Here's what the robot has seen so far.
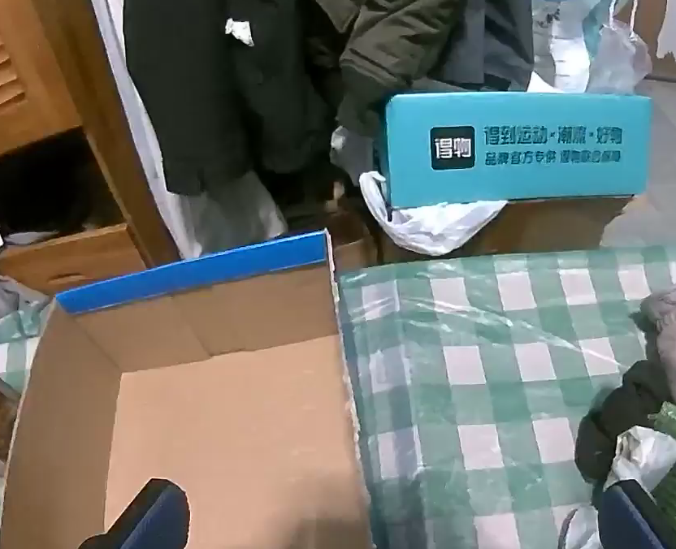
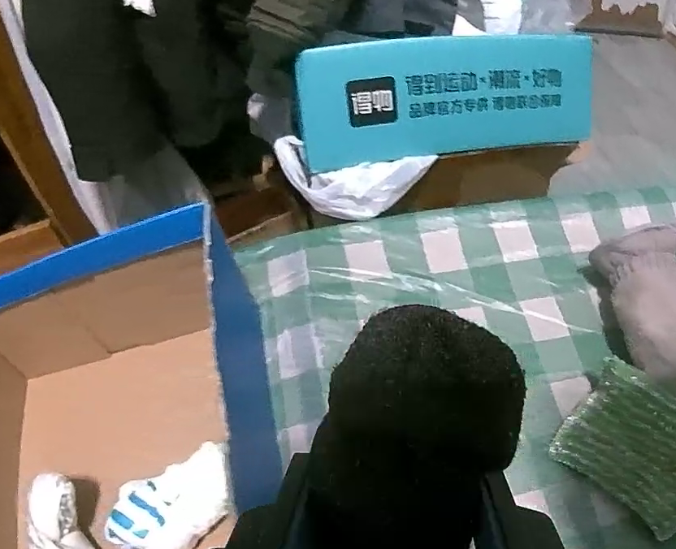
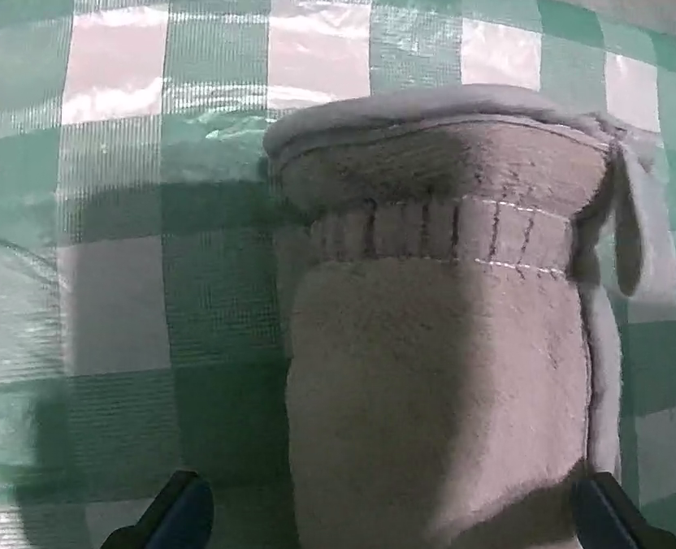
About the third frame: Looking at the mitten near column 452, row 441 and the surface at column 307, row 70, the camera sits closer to the mitten near column 452, row 441.
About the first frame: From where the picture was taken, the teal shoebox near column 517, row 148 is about 548 mm away.
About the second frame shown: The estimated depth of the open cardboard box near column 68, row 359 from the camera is 351 mm.
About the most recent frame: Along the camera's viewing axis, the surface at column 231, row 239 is 130 mm out.
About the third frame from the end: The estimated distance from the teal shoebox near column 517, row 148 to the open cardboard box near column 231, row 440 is 443 mm.
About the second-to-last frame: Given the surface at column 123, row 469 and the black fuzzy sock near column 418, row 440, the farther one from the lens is the surface at column 123, row 469.
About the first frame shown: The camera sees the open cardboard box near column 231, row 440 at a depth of 363 mm.
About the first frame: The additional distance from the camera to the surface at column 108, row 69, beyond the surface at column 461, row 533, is 417 mm.
